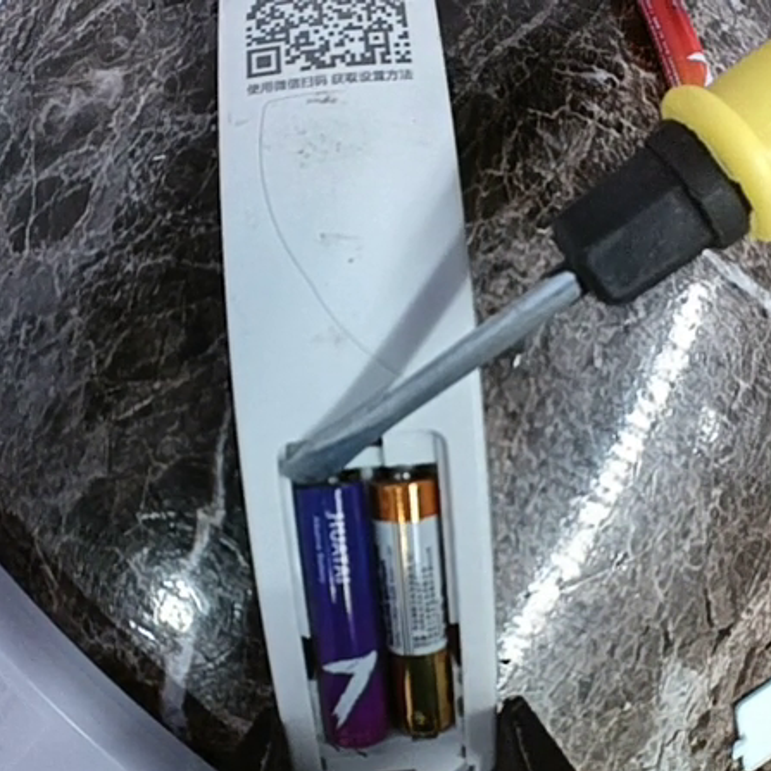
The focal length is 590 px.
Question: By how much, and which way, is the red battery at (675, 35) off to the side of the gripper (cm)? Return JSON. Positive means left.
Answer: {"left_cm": -5.9}

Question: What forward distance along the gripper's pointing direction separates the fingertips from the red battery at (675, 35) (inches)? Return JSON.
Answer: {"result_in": 2.3}

